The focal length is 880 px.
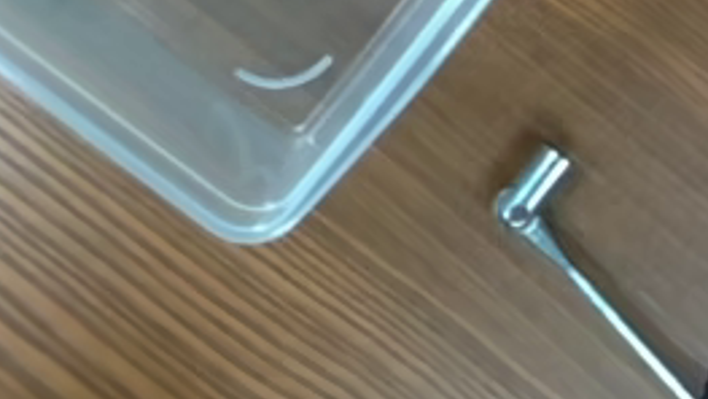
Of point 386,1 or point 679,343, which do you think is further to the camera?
point 679,343

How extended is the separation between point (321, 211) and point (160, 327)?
0.087 m

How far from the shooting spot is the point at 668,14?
0.322 metres

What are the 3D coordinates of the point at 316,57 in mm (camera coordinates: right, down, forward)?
(-15, -55, 336)

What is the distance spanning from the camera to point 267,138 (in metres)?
0.346

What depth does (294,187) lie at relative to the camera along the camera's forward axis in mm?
252

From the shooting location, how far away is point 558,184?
0.341 m

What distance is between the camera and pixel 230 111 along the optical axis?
0.344 meters

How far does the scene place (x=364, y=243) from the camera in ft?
1.167

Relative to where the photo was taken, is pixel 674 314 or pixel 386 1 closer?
pixel 386 1

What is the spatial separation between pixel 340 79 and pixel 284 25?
0.030m

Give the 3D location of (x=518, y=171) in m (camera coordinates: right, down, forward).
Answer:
(0.062, -0.012, 0.342)

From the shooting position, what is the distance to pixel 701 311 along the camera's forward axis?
35.2 centimetres

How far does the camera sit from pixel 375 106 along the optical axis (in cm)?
24.6

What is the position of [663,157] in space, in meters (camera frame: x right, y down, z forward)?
(0.114, -0.017, 0.336)

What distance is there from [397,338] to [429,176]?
0.069 m

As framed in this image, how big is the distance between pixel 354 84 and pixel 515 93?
0.200 ft

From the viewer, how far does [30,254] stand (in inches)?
14.56

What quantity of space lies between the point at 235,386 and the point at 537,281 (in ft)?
0.433

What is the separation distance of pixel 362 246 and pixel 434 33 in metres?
0.137
